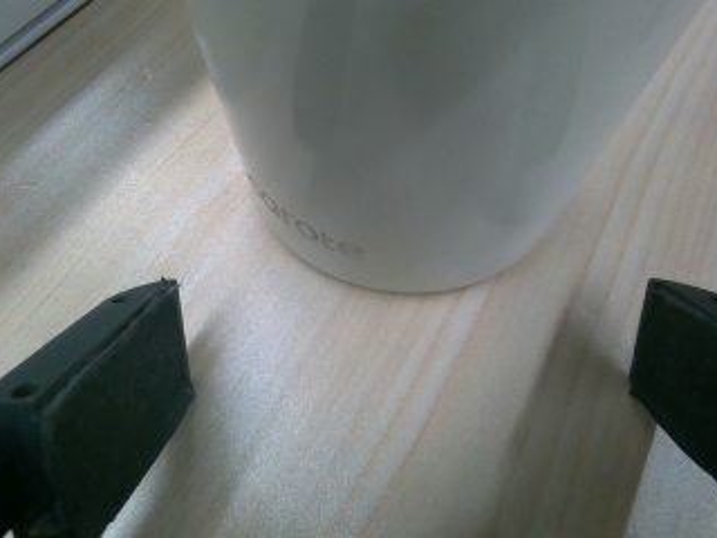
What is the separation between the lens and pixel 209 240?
111 mm

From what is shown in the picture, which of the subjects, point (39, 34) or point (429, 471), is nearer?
point (429, 471)

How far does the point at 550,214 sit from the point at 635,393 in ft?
0.126

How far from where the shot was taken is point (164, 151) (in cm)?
12.3

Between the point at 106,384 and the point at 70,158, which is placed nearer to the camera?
the point at 106,384

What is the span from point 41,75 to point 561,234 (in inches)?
5.73

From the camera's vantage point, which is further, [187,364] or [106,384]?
[187,364]

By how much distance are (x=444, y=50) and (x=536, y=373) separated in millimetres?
70

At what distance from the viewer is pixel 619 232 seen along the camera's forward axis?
0.372 feet

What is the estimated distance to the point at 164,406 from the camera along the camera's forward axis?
0.077 m

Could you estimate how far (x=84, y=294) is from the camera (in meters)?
0.104

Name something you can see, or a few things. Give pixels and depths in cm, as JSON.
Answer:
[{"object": "tumbler", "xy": [413, 124], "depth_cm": 6.0}]

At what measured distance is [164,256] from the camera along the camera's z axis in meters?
0.109

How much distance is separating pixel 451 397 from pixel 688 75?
0.120 metres

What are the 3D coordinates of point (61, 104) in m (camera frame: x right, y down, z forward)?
(-0.080, -0.045, 0.130)

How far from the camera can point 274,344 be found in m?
0.100

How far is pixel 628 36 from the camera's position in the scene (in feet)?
0.176

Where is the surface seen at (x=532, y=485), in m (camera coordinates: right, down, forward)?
(0.032, 0.039, 0.088)
